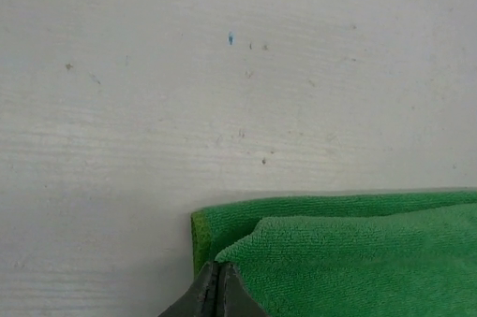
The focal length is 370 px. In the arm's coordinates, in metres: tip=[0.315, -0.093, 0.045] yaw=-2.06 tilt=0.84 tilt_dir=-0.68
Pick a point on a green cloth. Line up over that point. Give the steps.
Green cloth: pixel (430, 270)
Where the gripper would land: (213, 257)
Gap right in the image ≈ 0.119 m
Gap up in the image ≈ -0.011 m
Image right, in the arm's axes = (cos(yaw), sin(yaw)) = (cos(-2.06), sin(-2.06)) = (-0.470, -0.883)
Image up, in the arm's axes = (-sin(yaw), cos(yaw)) = (0.883, -0.470)
Move = gap right × image right + gap up × image up = 0.119 × (-0.470, -0.883) + (-0.011) × (0.883, -0.470) = (-0.066, -0.100) m
Goal = tip + move = (0.315, -0.093) + (-0.066, -0.100) = (0.249, -0.193) m
Distance to move = √((-0.066)² + (-0.100)²) = 0.120 m
Lined up before moving (within 0.02 m)? 0.120 ≥ 0.02, so no
